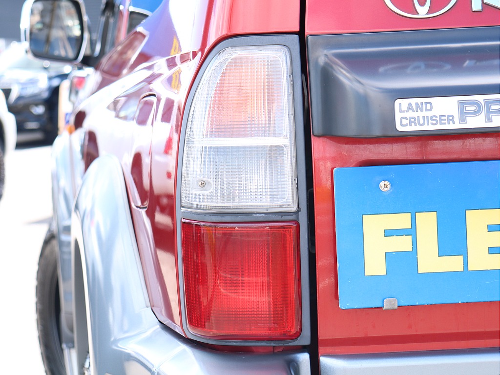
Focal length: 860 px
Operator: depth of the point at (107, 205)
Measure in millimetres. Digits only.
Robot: 1239
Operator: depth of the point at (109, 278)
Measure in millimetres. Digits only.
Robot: 1185
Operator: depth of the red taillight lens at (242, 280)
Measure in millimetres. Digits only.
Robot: 1036
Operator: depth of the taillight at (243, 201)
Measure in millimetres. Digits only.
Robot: 1019
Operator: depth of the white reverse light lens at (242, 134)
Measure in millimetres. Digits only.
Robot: 1019
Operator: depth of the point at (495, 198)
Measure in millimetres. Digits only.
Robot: 1012
